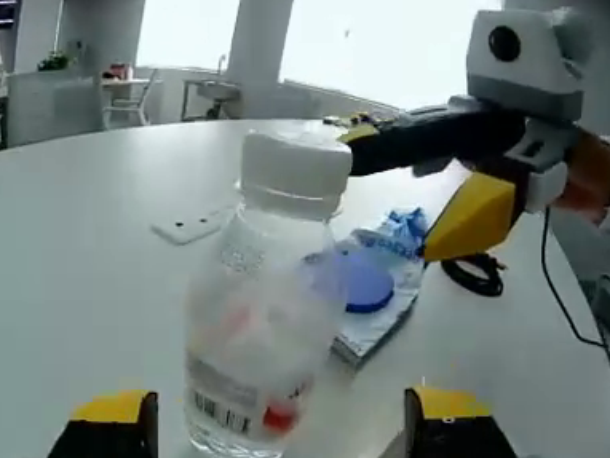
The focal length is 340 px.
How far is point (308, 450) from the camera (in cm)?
18.0
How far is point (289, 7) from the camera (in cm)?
244.0
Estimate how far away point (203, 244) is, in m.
0.374
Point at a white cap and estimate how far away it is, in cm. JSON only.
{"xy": [294, 173], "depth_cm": 8.6}
